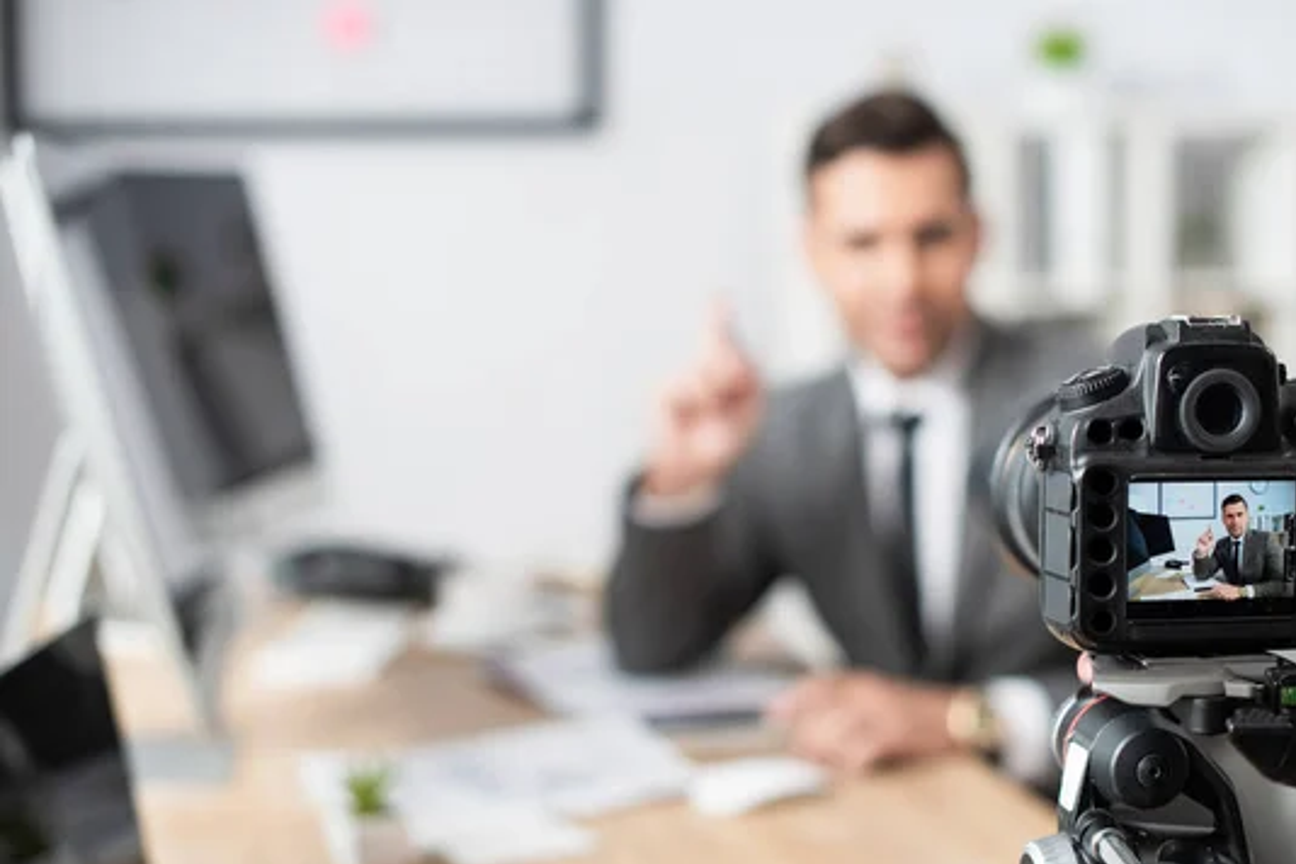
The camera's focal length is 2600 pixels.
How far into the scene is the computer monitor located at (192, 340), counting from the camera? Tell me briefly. 7.3 ft.
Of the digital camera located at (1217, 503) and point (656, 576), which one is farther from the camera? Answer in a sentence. Point (656, 576) lies farther out.
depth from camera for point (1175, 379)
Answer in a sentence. It's about 3.0 ft away.
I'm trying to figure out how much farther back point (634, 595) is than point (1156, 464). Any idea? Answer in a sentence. Depth difference is 5.1 ft.
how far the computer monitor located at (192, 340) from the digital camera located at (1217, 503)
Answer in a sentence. They're about 4.8 ft apart.
